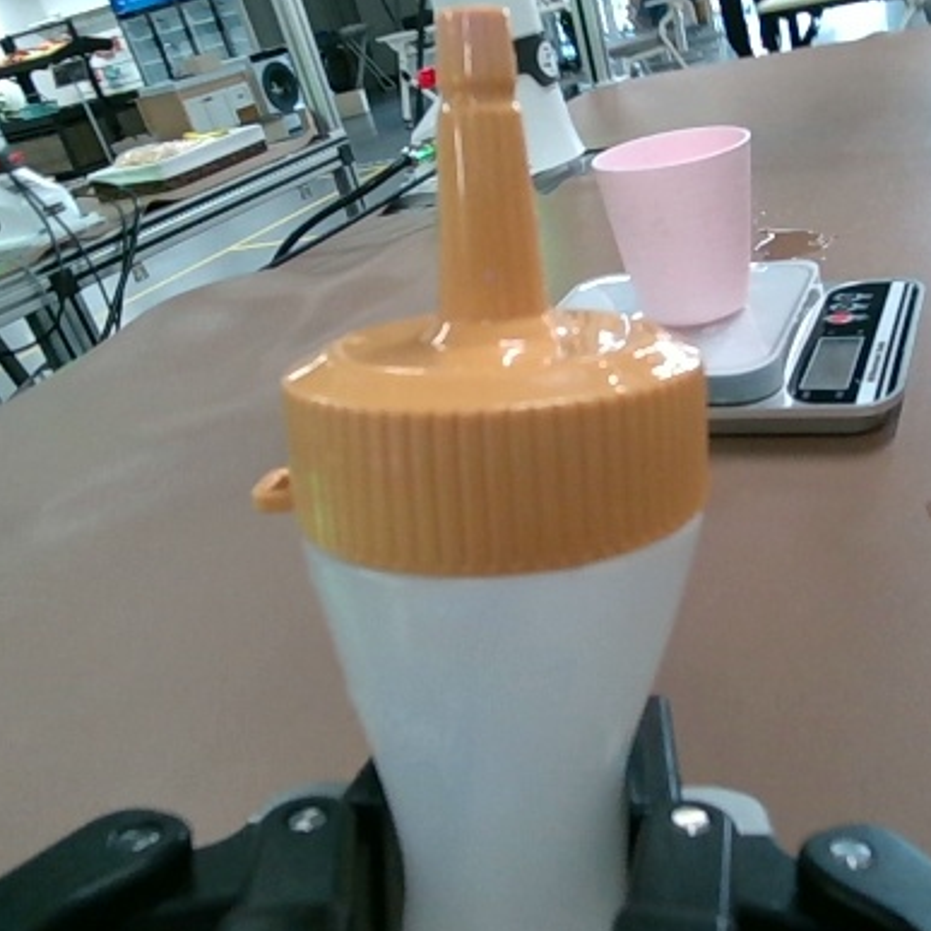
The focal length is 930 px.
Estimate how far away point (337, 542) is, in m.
0.100
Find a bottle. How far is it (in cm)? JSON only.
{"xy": [491, 484], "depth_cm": 9.4}
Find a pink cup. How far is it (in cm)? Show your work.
Location: (679, 184)
Edge pixels: (612, 227), (749, 227)
Span in the image = 749 - 612 = 137 px
True span: about 6.5 cm
Depth = focal length * true span / span in the image = 930 * 6.5 / 137 = 44.1 cm
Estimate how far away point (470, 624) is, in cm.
10.0
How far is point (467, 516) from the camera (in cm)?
9.5
